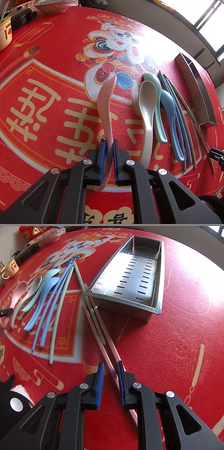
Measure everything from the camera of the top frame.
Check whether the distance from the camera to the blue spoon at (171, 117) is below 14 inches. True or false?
True
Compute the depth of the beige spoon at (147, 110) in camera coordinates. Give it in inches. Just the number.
6.2
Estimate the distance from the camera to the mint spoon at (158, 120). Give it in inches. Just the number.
6.4
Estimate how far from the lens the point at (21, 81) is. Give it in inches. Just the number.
4.8
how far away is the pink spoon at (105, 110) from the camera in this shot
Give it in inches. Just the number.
4.8
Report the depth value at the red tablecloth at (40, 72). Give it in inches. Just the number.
5.5
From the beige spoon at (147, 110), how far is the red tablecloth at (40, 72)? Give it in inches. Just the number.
7.3
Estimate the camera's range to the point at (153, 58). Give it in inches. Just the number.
10.1
